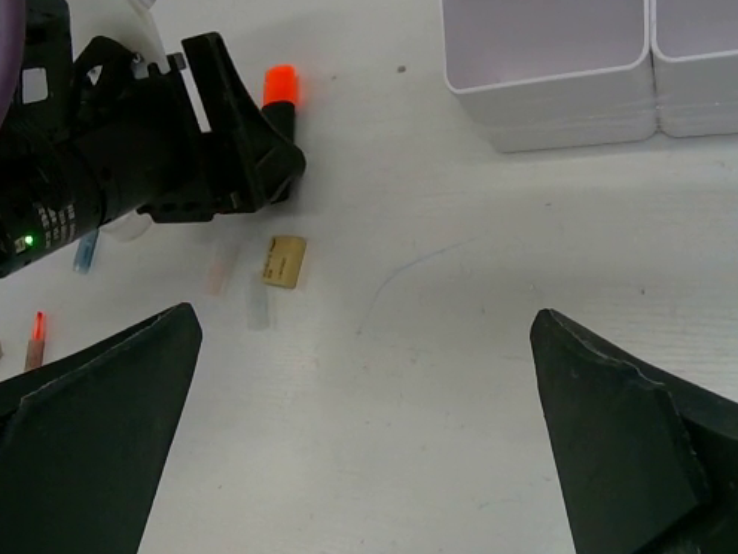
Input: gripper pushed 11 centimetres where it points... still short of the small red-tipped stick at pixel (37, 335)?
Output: yes
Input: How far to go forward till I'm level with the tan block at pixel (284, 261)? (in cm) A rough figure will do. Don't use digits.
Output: sixteen centimetres
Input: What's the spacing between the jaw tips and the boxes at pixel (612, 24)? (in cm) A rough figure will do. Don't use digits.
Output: twenty-two centimetres
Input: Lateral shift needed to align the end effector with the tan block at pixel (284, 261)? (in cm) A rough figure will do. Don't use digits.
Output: six centimetres to the left
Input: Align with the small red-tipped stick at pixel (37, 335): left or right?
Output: left
